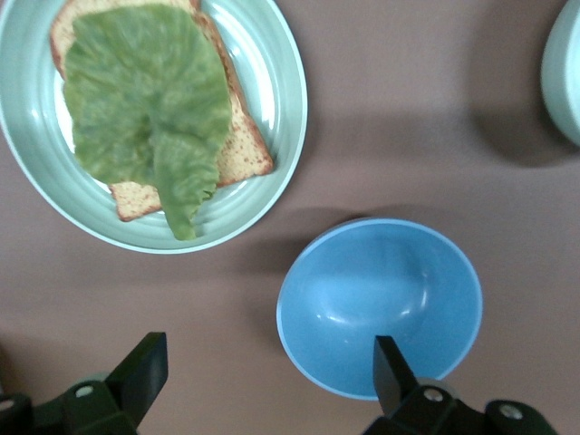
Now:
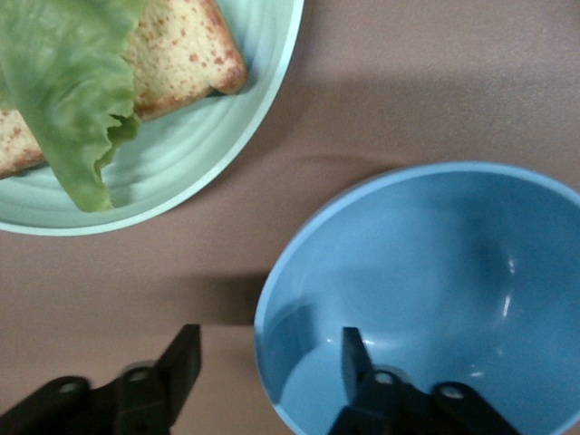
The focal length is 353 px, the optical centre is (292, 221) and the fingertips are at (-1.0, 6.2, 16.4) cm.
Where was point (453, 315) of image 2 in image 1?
[395, 303]
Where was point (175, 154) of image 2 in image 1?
[229, 206]
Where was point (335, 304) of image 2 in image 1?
[324, 297]
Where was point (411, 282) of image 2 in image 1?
[369, 283]
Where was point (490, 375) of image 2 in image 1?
[420, 336]
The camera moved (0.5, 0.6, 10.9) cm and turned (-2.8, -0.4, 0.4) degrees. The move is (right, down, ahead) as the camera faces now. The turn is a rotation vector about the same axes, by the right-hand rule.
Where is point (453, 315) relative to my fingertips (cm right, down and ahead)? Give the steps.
Match in image 1: (395, 303)
Lens distortion: small
Without the rotation = (395, 303) rotated by (2.8, 0.4, -0.4) degrees = (397, 284)
Shift in x = 397 - 453 = -56 px
Pixels from centre = 397 - 292 = 105 px
Depth = (focal length * move right - pixels from centre * move ahead) / shift = (353 * 0.5 - 105 * 10.9) / (-56) = (176.5 - 1144.5) / (-56) = -968 / (-56) = 17.3 cm
Right of the camera = (x - centre x) * depth / focal length = (453 - 292) * 17.3 / 353 = 7.9 cm
Down from the camera = (y - centre y) * depth / focal length = (315 - 221) * 17.3 / 353 = 4.6 cm
From the fingertips = (right, down, depth) - fingertips = (7.9, 4.6, 17.3) - (-1.0, 6.2, 16.4) = (8.9, -1.6, 0.9) cm
Between the fingers? no
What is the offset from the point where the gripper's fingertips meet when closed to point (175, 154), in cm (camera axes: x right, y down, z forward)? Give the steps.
Match in image 1: (229, 206)
Lens distortion: small
Without the rotation = (229, 206) rotated by (2.8, 0.4, -0.4) degrees = (231, 189)
Shift in x = 231 - 175 = 56 px
Pixels from centre = 231 - 292 = -61 px
Depth = (focal length * move right - pixels from centre * move ahead) / shift = (353 * 0.5 - (-61) * 10.9) / 56 = (176.5 - (-664.9)) / 56 = 841.4 / 56 = 15.0 cm
Right of the camera = (x - centre x) * depth / focal length = (175 - 292) * 15.0 / 353 = -5.0 cm
Down from the camera = (y - centre y) * depth / focal length = (154 - 221) * 15.0 / 353 = -2.8 cm
From the fingertips = (right, down, depth) - fingertips = (-5.0, -2.8, 15.0) - (-1.0, 6.2, 16.4) = (-4.0, -9.0, -1.4) cm
Between the fingers? no
